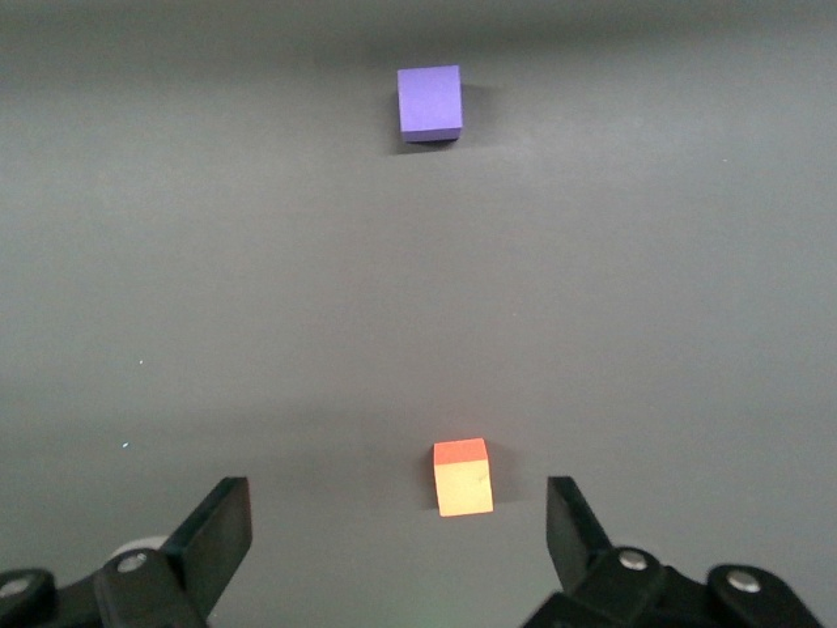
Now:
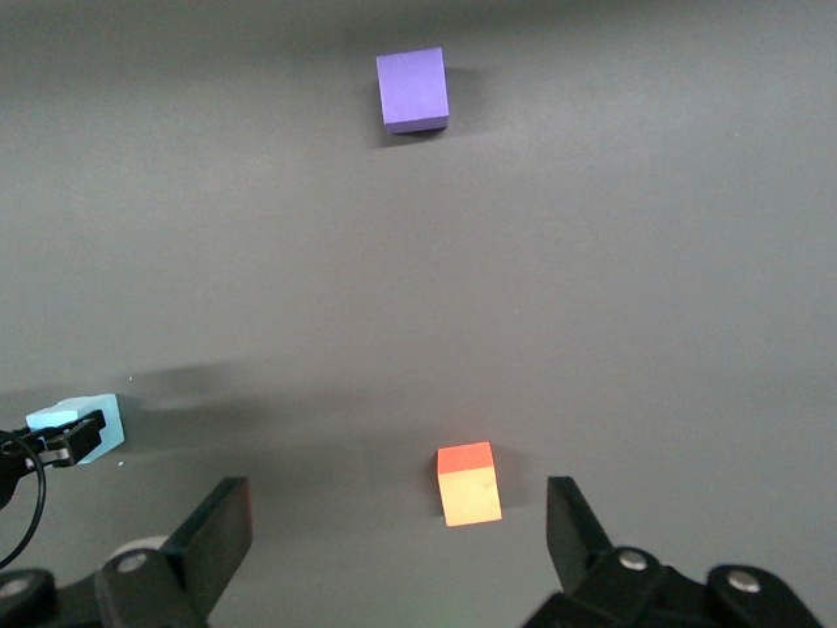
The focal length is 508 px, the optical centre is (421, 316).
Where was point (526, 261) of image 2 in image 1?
[526, 267]
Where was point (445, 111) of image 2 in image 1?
[459, 124]
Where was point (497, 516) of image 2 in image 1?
[489, 508]
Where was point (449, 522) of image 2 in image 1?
[442, 512]
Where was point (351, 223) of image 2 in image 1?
[363, 223]
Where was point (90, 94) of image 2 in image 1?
[123, 90]
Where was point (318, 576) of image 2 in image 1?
[312, 564]
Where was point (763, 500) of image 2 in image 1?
[739, 504]
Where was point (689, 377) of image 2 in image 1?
[674, 384]
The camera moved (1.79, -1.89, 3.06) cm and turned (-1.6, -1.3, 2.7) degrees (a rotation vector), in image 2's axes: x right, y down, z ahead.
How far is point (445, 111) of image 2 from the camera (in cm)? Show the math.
In image 1: (459, 124)
Lens distortion: small
With the camera's turn undone = (459, 124) rotated by (1.6, 1.3, -2.7) degrees = (462, 105)
Disparity in x = 462 - 445 = 17 px
Pixels from centre = 462 - 421 = 41 px
Depth = (focal length · move right - pixels from centre · move ahead) / disparity = (508 · 1.79 - 41 · 3.06) / 17 = (909.32 - 125.46) / 17 = 783.86 / 17 = 46.1 cm
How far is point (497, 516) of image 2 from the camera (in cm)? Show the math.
In image 1: (489, 508)
Lens distortion: small
With the camera's turn undone = (489, 508) rotated by (1.6, 1.3, -2.7) degrees = (509, 489)
Disparity in y = 489 - 516 = -27 px
Pixels from centre = 489 - 316 = 173 px
Depth = (focal length · move down - pixels from centre · move ahead) / disparity = (508 · (-1.89) - 173 · 3.06) / (-27) = (-960.12 - 529.38) / (-27) = -1489.5 / (-27) = 55.2 cm
